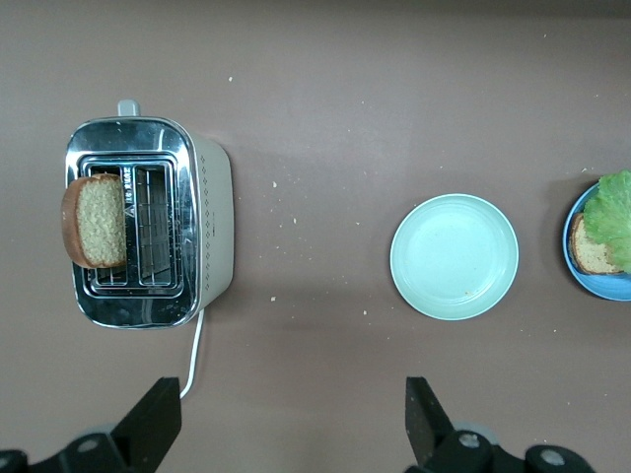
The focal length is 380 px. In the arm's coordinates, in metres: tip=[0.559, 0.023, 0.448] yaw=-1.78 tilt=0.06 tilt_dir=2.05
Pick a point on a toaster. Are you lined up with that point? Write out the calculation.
Toaster: pixel (174, 171)
Spot straight below the gripper: (325, 244)
Error right in the image ≈ -0.161 m
Error up in the image ≈ 0.109 m
Image right, in the arm's axes = (cos(yaw), sin(yaw)) = (cos(-1.78), sin(-1.78)) = (-0.208, -0.978)
Image up, in the arm's axes = (-sin(yaw), cos(yaw)) = (0.978, -0.208)
Move = error right × image right + error up × image up = -0.161 × (-0.208, -0.978) + 0.109 × (0.978, -0.208) = (0.140, 0.135) m
New position = tip + move = (0.559, 0.023) + (0.140, 0.135) = (0.699, 0.158) m
Distance to move = √(0.140² + 0.135²) = 0.194 m
Lined up (within 0.02 m)? 0.194 ≥ 0.02, so no
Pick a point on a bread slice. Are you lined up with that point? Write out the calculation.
Bread slice: pixel (93, 214)
Spot straight below the gripper: (325, 244)
Error right in the image ≈ -0.243 m
Error up in the image ≈ 0.064 m
Image right, in the arm's axes = (cos(yaw), sin(yaw)) = (cos(-1.78), sin(-1.78)) = (-0.208, -0.978)
Image up, in the arm's axes = (-sin(yaw), cos(yaw)) = (0.978, -0.208)
Move = error right × image right + error up × image up = -0.243 × (-0.208, -0.978) + 0.064 × (0.978, -0.208) = (0.113, 0.224) m
New position = tip + move = (0.559, 0.023) + (0.113, 0.224) = (0.672, 0.247) m
Distance to move = √(0.113² + 0.224²) = 0.251 m
Lined up (within 0.02 m)? 0.251 ≥ 0.02, so no
